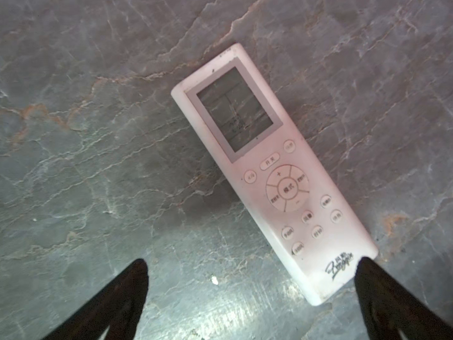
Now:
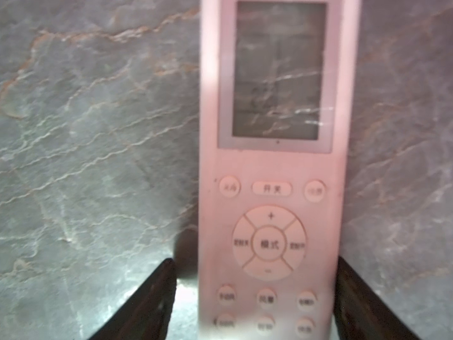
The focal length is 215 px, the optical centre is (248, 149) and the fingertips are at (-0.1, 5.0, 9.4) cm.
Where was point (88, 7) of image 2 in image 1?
[130, 62]
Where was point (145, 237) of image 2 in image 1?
[165, 203]
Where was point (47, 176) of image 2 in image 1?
[97, 168]
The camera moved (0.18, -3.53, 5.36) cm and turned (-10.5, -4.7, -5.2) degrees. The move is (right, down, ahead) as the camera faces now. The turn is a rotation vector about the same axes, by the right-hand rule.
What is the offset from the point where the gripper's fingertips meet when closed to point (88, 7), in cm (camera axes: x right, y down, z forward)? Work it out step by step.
In image 1: (130, 62)
Lens distortion: small
With the camera's turn undone = (130, 62) rotated by (10.5, 4.7, 5.2) degrees = (152, 6)
Shift in x = 152 - 88 = 64 px
Pixels from centre = 152 - 248 = -96 px
Depth = (focal length × move right - pixels from centre × move ahead) / shift = (215 × 0.18 - (-96) × 5.36) / 64 = (38.7 - (-514.56)) / 64 = 553.26 / 64 = 8.6 cm
Right of the camera ≈ -6.5 cm
Down from the camera ≈ -5.4 cm
From the fingertips = (right, down, depth) - fingertips = (-6.5, -5.4, 8.6) - (-0.1, 5.0, 9.4) = (-6.4, -10.4, -0.8) cm
Between the fingers? no
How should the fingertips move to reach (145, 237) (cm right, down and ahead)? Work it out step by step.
In image 1: (165, 203)
Lens distortion: small
With the camera's turn undone = (165, 203) rotated by (10.5, 4.7, 5.2) degrees = (184, 155)
Shift in y = 155 - 237 = -82 px
Pixels from centre = 155 - 149 = 6 px
Depth = (focal length × move down - pixels from centre × move ahead) / shift = (215 × (-3.53) - 6 × 5.36) / (-82) = (-758.95 - 32.16) / (-82) = -791.11 / (-82) = 9.6 cm
Right of the camera ≈ -4.6 cm
Down from the camera ≈ 3.7 cm
From the fingertips = (right, down, depth) - fingertips = (-4.6, 3.7, 9.6) - (-0.1, 5.0, 9.4) = (-4.5, -1.3, 0.2) cm
Between the fingers? maybe
